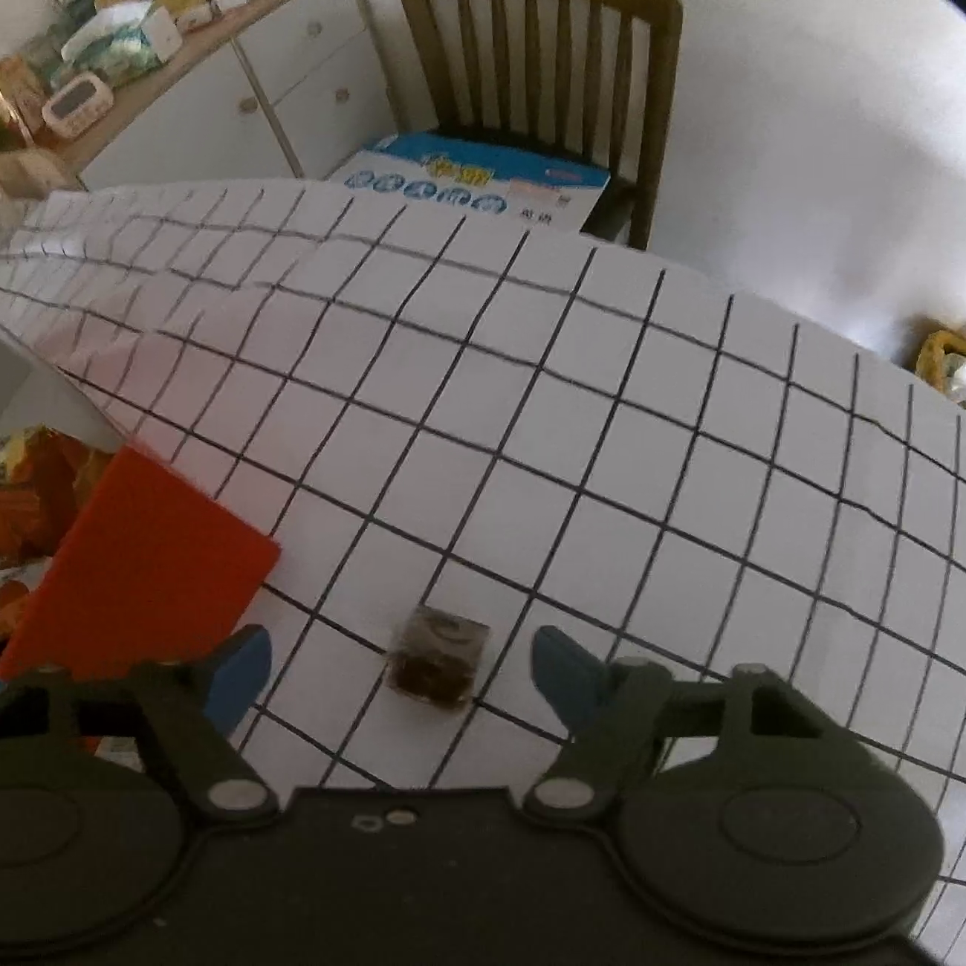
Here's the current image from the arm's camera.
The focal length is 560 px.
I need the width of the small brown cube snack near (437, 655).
1.1 inches.
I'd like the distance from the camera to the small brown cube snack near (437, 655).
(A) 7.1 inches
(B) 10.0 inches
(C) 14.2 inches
A
